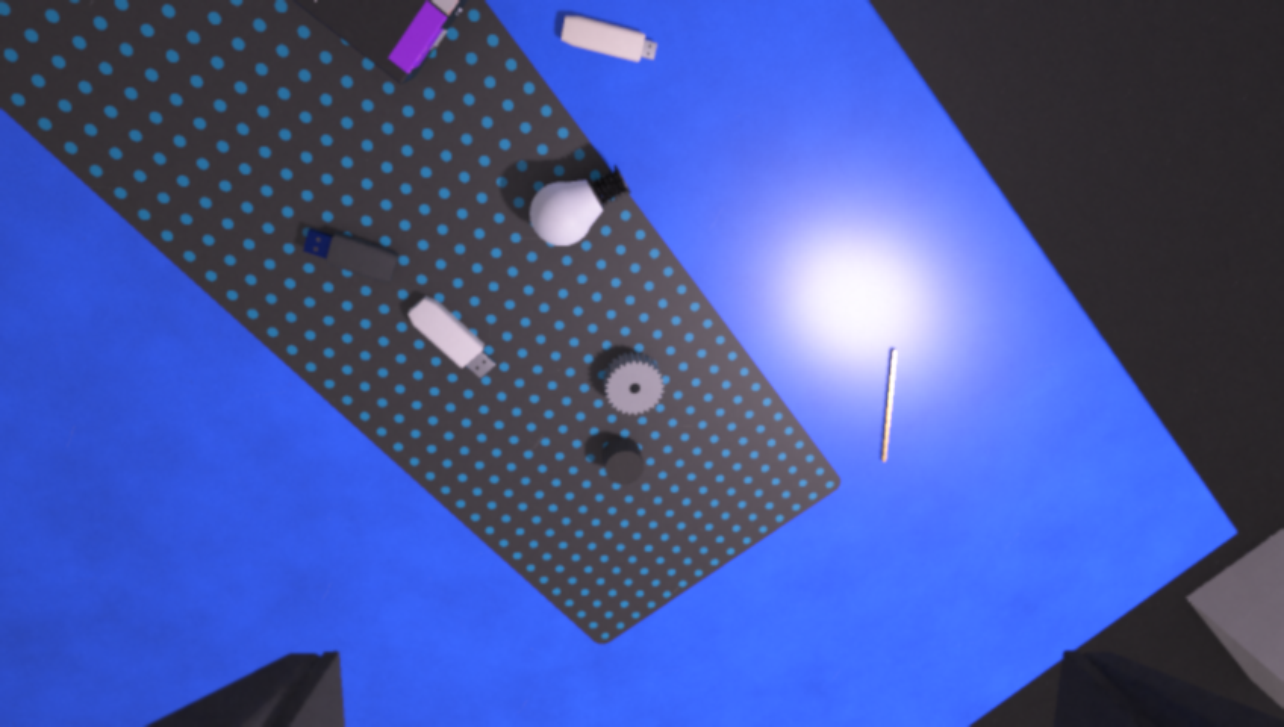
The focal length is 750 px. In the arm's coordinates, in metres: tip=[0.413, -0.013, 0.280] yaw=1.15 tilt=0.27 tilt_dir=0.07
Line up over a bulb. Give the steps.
Bulb: pixel (573, 206)
Where the gripper would land: (572, 202)
Offset right in the picture ≈ 0.000 m
Offset up in the picture ≈ -0.002 m
Picture right, in the arm's axes = (cos(yaw), sin(yaw)) = (cos(1.15), sin(1.15)) = (0.408, 0.913)
Picture up, in the arm's axes = (-sin(yaw), cos(yaw)) = (-0.913, 0.408)
Move = offset right × picture right + offset up × picture up = 0.000 × (0.408, 0.913) + (-0.002) × (-0.913, 0.408) = (0.002, -0.001) m
New position = tip + move = (0.413, -0.013) + (0.002, -0.001) = (0.415, -0.014) m
Distance to move = √(0.002² + (-0.001)²) = 0.002 m
Lined up already (within 0.02 m)? 0.002 < 0.02, so yes
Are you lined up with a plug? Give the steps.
Plug: pixel (607, 38)
Where the gripper would land: (572, 202)
Offset right in the picture ≈ 0.021 m
Offset up in the picture ≈ 0.074 m
Picture right, in the arm's axes = (cos(yaw), sin(yaw)) = (cos(1.15), sin(1.15)) = (0.408, 0.913)
Picture up, in the arm's axes = (-sin(yaw), cos(yaw)) = (-0.913, 0.408)
Move = offset right × picture right + offset up × picture up = 0.021 × (0.408, 0.913) + 0.074 × (-0.913, 0.408) = (-0.059, 0.049) m
New position = tip + move = (0.413, -0.013) + (-0.059, 0.049) = (0.354, 0.036) m
Distance to move = √((-0.059)² + 0.049²) = 0.077 m
Lined up (within 0.02 m)? 0.077 ≥ 0.02, so no
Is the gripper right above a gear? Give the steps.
Gear: pixel (633, 383)
Where the gripper would land: (572, 202)
Offset right in the picture ≈ 0.035 m
Offset up in the picture ≈ -0.114 m
Picture right, in the arm's axes = (cos(yaw), sin(yaw)) = (cos(1.15), sin(1.15)) = (0.408, 0.913)
Picture up, in the arm's axes = (-sin(yaw), cos(yaw)) = (-0.913, 0.408)
Move = offset right × picture right + offset up × picture up = 0.035 × (0.408, 0.913) + (-0.114) × (-0.913, 0.408) = (0.118, -0.015) m
New position = tip + move = (0.413, -0.013) + (0.118, -0.015) = (0.531, -0.028) m
Distance to move = √(0.118² + (-0.015)²) = 0.119 m
Lined up (within 0.02 m)? 0.119 ≥ 0.02, so no
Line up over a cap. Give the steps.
Cap: pixel (623, 461)
Where the gripper would land: (572, 202)
Offset right in the picture ≈ 0.026 m
Offset up in the picture ≈ -0.157 m
Picture right, in the arm's axes = (cos(yaw), sin(yaw)) = (cos(1.15), sin(1.15)) = (0.408, 0.913)
Picture up, in the arm's axes = (-sin(yaw), cos(yaw)) = (-0.913, 0.408)
Move = offset right × picture right + offset up × picture up = 0.026 × (0.408, 0.913) + (-0.157) × (-0.913, 0.408) = (0.154, -0.040) m
New position = tip + move = (0.413, -0.013) + (0.154, -0.040) = (0.567, -0.053) m
Distance to move = √(0.154² + (-0.040)²) = 0.159 m
Lined up already (within 0.02 m)? 0.159 ≥ 0.02, so no
